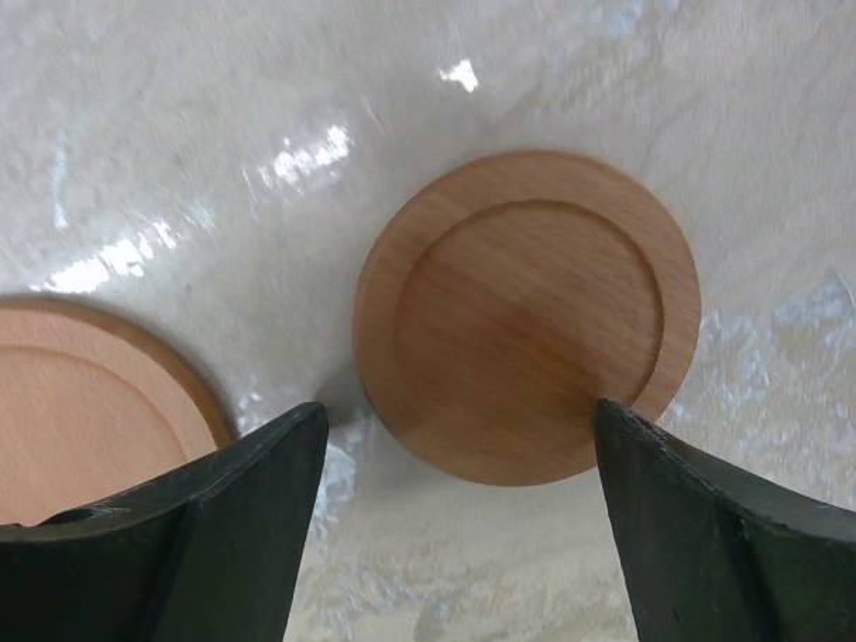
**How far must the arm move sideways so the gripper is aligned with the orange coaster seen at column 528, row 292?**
My estimate is 2 cm right.

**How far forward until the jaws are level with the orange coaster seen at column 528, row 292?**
2 cm ahead.

